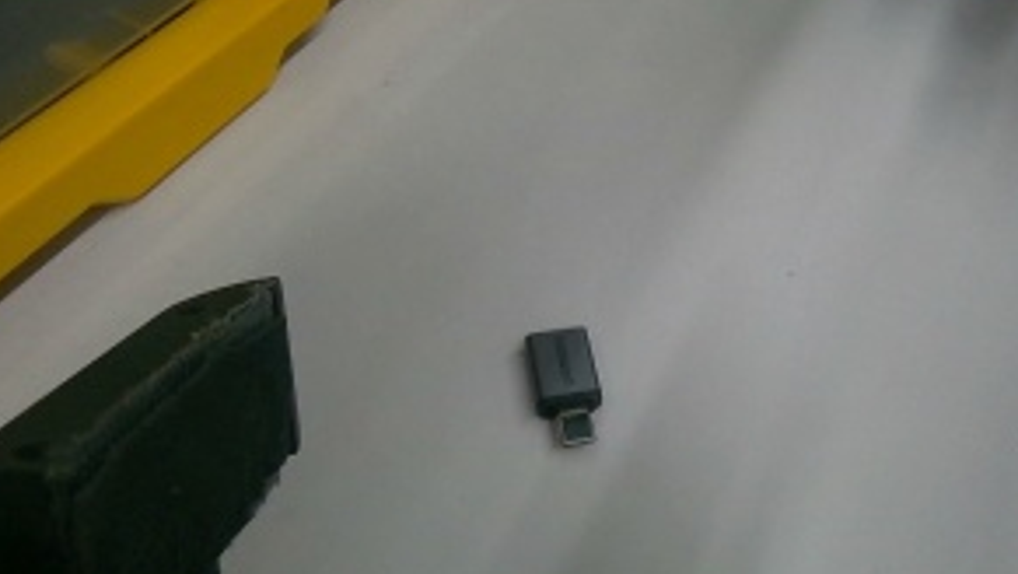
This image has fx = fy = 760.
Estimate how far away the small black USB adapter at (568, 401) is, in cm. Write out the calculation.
Physical size: about 2.7 cm
Opposite edges: (557, 330), (576, 447)
Size in pixels = sqrt((576 - 557)^2 + (447 - 330)^2) = 119 px
Distance from the camera = focal length * physical size / size in pixels = 760 * 2.7 / 119 = 17.2 cm
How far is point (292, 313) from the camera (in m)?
0.18
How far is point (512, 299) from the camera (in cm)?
19.0
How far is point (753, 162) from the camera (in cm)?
22.8
